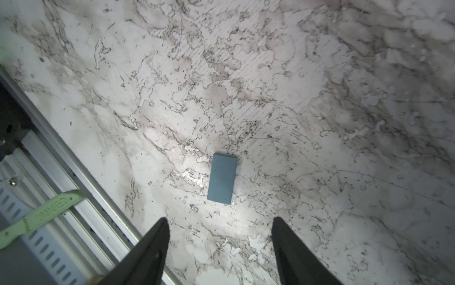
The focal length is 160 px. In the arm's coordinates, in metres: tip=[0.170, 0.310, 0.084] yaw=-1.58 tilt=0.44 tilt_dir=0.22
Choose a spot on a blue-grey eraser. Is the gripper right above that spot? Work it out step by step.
Blue-grey eraser: pixel (223, 162)
Spot straight below the gripper: (229, 190)
Gap right in the picture ≈ -0.006 m
Gap up in the picture ≈ 0.026 m
Picture right, in the arm's axes = (cos(yaw), sin(yaw)) = (cos(-1.58), sin(-1.58)) = (-0.009, -1.000)
Picture up, in the arm's axes = (-sin(yaw), cos(yaw)) = (1.000, -0.009)
Move = gap right × picture right + gap up × picture up = -0.006 × (-0.009, -1.000) + 0.026 × (1.000, -0.009) = (0.026, 0.006) m
New position = tip + move = (0.170, 0.310) + (0.026, 0.006) = (0.196, 0.316) m
Length of the move = √(0.026² + 0.006²) = 0.027 m
Lined up (within 0.02 m)? 0.027 ≥ 0.02, so no
